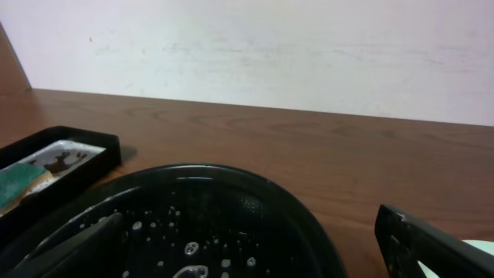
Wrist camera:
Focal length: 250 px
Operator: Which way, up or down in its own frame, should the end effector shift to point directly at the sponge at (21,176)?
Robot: It's down in the gripper's frame.
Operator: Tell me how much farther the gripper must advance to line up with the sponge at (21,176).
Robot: The sponge at (21,176): 24.1 centimeters.
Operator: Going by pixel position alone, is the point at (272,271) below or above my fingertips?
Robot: In the frame, the point at (272,271) is below the fingertips.
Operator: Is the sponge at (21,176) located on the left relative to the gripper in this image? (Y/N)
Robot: Y
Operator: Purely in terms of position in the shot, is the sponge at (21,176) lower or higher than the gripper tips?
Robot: The sponge at (21,176) is higher in the shot.
